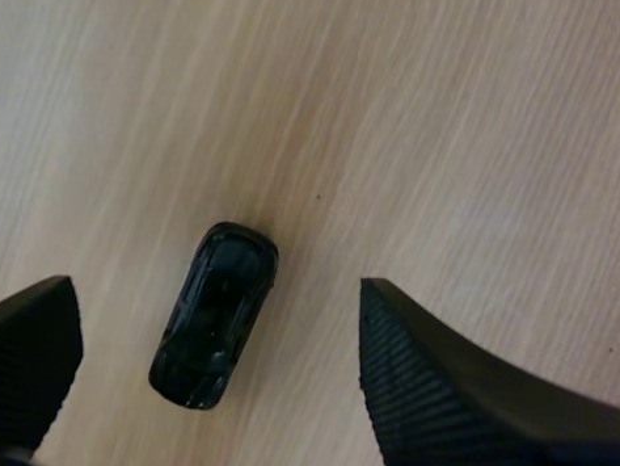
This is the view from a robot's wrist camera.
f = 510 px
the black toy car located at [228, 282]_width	26 millimeters
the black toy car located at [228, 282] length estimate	64 millimeters
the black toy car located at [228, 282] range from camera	170 millimeters
